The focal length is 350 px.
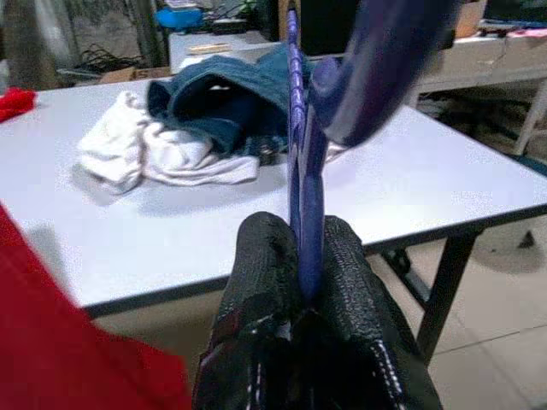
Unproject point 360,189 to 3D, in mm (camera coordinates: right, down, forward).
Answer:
(98, -16, 394)

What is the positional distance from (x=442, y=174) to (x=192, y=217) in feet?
0.958

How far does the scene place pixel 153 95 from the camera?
453mm

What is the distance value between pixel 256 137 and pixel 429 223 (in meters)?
0.211

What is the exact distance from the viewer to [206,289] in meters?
0.289

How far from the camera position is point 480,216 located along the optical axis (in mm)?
345

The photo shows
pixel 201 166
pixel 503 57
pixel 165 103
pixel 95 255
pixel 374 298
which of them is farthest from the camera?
pixel 503 57

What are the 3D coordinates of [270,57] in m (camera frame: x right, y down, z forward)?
(-0.003, -0.210, 0.505)

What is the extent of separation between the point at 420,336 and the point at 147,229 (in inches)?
19.32

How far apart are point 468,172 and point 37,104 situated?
0.791 m

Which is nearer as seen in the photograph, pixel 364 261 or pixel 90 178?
pixel 364 261

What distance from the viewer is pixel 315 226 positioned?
70mm

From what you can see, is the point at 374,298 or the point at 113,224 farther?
the point at 113,224

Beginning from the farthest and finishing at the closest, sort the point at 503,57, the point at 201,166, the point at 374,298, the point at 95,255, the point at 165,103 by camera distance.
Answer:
the point at 503,57, the point at 165,103, the point at 201,166, the point at 95,255, the point at 374,298

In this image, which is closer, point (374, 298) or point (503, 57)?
point (374, 298)

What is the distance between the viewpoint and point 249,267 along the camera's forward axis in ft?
0.212

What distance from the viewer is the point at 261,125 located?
41.6cm

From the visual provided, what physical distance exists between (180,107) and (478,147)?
38.9cm

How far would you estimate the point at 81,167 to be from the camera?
0.464 meters

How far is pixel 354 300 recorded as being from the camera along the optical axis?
0.061m

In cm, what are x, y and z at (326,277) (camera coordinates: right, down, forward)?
(1.0, 1.4, 6.8)

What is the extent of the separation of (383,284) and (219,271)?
23.9 cm

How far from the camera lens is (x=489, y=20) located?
1180mm
